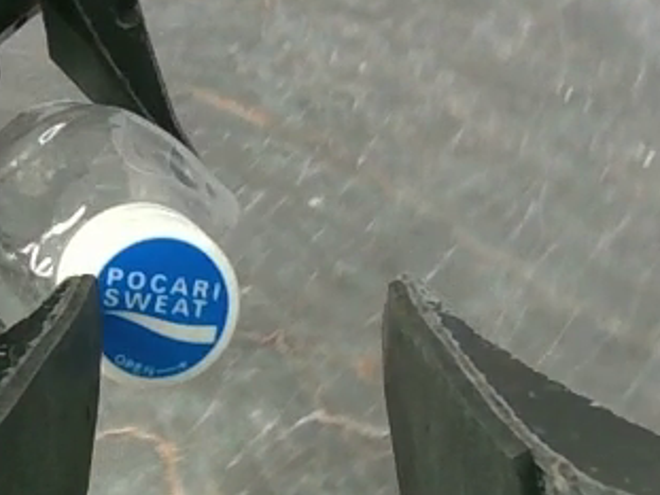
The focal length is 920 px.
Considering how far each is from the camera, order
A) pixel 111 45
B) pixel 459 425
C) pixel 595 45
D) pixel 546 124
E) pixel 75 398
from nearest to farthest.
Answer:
1. pixel 459 425
2. pixel 75 398
3. pixel 111 45
4. pixel 546 124
5. pixel 595 45

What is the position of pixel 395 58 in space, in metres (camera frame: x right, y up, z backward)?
(0.036, 0.105, -0.509)

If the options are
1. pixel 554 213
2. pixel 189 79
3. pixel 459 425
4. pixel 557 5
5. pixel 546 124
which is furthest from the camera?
pixel 189 79

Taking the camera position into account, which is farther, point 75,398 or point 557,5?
point 557,5

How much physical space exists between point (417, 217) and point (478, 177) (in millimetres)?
35

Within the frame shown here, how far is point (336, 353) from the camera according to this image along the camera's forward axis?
382 millimetres

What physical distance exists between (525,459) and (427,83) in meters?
0.42

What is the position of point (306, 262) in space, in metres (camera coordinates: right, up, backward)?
(-0.011, -0.006, -0.423)

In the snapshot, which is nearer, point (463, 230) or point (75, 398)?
point (75, 398)

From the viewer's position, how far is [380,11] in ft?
1.80

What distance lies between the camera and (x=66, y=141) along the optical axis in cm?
20.0

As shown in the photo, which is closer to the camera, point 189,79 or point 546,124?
point 546,124

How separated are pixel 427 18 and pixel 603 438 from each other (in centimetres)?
46.9

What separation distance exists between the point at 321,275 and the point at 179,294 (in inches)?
10.19

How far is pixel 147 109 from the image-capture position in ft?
0.82

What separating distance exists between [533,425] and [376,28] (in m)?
0.47

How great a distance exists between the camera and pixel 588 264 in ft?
1.23

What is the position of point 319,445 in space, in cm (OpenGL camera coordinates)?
(-0.5, -7.4, -35.3)

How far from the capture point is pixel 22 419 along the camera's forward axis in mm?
93

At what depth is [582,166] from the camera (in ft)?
1.35

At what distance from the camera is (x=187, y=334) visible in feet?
0.52

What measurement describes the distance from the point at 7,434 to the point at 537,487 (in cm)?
4.9

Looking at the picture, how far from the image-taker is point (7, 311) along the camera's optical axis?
19.5 centimetres
